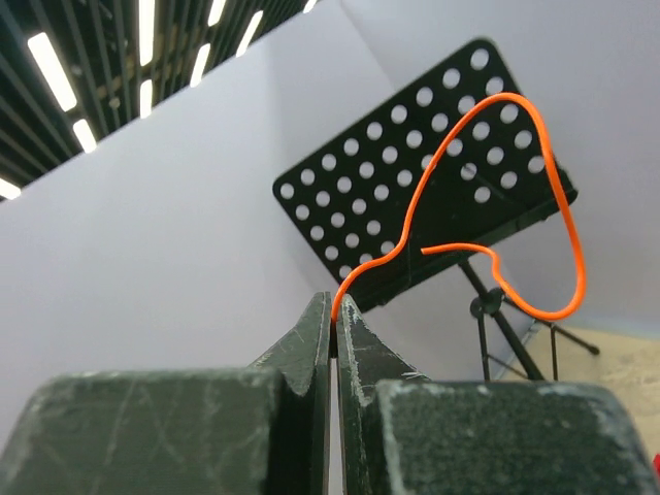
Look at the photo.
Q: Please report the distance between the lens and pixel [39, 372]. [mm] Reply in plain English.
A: Relative to the camera, pixel [39, 372] sits at a depth of 633 mm.
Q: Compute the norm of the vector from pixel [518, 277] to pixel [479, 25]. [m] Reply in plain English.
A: The segment joining pixel [518, 277] and pixel [479, 25] has a length of 0.621 m.
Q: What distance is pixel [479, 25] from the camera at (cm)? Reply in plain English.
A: Seen from the camera, pixel [479, 25] lies at a depth of 70.1 cm.
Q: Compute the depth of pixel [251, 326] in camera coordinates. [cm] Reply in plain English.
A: From the viewpoint of this photo, pixel [251, 326] is 77.8 cm away.
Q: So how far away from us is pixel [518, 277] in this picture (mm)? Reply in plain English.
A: The range from the camera to pixel [518, 277] is 1051 mm.
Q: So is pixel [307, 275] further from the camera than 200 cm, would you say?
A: Nope.
